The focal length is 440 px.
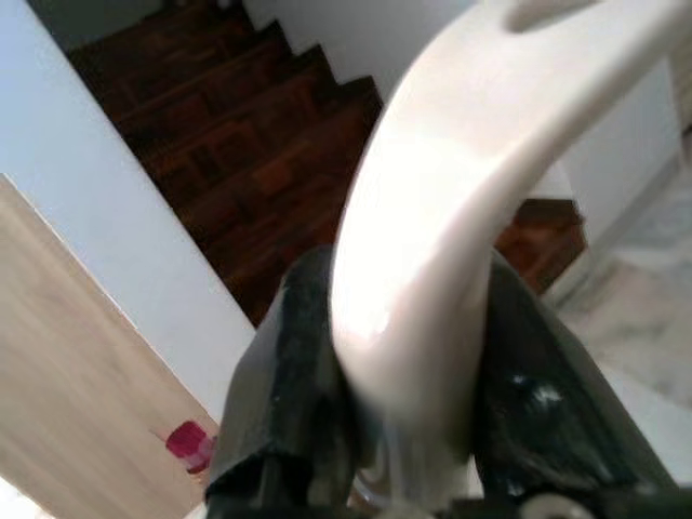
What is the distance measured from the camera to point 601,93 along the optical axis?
0.071 m

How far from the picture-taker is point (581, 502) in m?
0.070

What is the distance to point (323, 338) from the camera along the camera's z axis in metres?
0.065

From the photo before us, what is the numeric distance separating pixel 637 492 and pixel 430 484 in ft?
0.105

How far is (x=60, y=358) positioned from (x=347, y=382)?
3.579 feet

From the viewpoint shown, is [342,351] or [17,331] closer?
[342,351]

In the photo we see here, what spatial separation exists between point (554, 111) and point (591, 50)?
11mm

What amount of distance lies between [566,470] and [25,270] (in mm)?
1067

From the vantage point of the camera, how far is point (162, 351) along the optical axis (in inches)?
27.53

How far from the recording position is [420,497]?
0.224ft

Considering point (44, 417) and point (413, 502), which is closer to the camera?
point (413, 502)

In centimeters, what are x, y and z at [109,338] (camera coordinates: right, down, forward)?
(-53.8, 19.3, 97.6)

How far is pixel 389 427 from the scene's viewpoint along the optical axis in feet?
0.212

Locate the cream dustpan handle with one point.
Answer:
(454,217)

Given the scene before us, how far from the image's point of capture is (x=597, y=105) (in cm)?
7.2

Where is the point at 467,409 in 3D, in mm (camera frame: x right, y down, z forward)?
(18, 24, 66)

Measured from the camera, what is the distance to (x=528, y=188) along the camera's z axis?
3.16 inches
